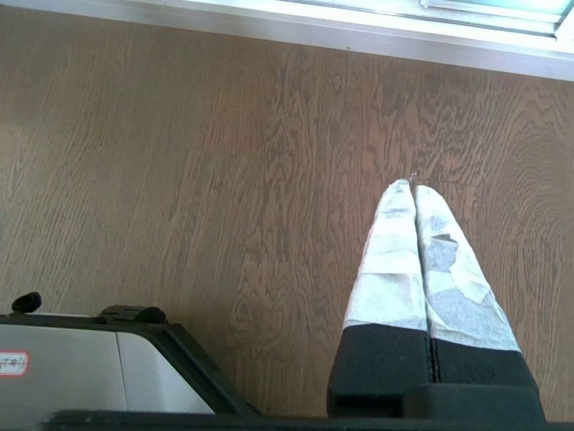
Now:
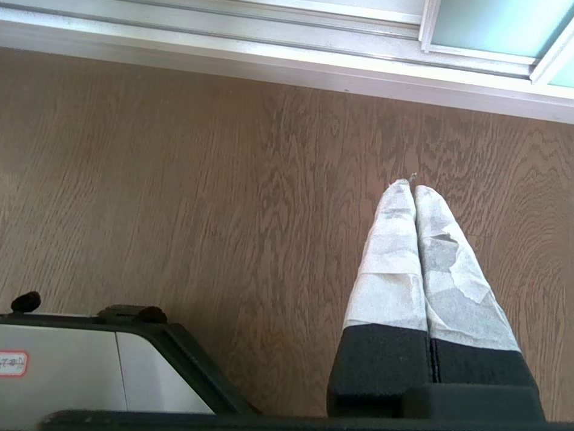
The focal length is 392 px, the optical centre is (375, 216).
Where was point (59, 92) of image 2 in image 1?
[69, 50]
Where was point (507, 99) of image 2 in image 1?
[504, 54]
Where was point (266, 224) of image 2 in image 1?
[271, 175]
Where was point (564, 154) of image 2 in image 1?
[560, 109]
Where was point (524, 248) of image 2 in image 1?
[521, 198]
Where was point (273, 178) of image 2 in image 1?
[278, 131]
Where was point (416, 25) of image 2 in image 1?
out of view
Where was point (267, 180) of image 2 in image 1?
[272, 133]
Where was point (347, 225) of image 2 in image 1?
[349, 175]
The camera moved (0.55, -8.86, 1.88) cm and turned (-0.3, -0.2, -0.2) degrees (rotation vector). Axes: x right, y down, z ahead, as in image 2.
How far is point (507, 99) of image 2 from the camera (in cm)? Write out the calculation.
Match in image 1: (504, 54)
Lens distortion: small
With the camera's turn undone = (504, 54) rotated by (0.3, 0.2, 0.2) degrees = (506, 52)
Parallax in y = 52 - 99 = -47 px
Pixels from centre = 52 - 216 = -164 px
Depth = (focal length × move down - pixels from centre × move ahead) / parallax = (392 × (-8.86) - (-164) × 1.88) / (-47) = (-3473.12 - (-308.32)) / (-47) = -3164.8 / (-47) = 67.3 cm
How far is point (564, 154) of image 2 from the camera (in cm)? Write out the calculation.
Match in image 1: (560, 109)
Lens distortion: small
With the camera's turn undone = (560, 109) rotated by (0.3, 0.2, 0.2) degrees = (562, 107)
Parallax in y = 107 - 154 = -47 px
Pixels from centre = 107 - 216 = -109 px
Depth = (focal length × move down - pixels from centre × move ahead) / parallax = (392 × (-8.86) - (-109) × 1.88) / (-47) = (-3473.12 - (-204.92)) / (-47) = -3268.2 / (-47) = 69.5 cm
